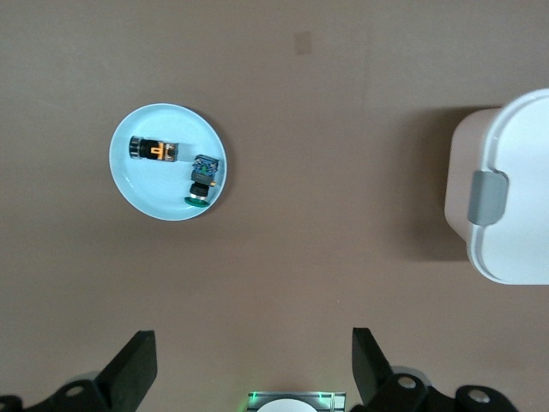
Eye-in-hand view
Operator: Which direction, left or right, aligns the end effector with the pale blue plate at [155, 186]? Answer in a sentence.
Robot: To line up with the pale blue plate at [155, 186], the gripper must shift left.
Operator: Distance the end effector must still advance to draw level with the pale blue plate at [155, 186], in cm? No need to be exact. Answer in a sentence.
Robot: Ignoring sideways offset, the pale blue plate at [155, 186] is ahead of the fingertips along the gripper's axis by 39 centimetres.
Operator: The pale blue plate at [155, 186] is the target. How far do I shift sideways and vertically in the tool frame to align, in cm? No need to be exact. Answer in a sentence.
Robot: It's 19 centimetres left and 7 centimetres up in the gripper's frame.
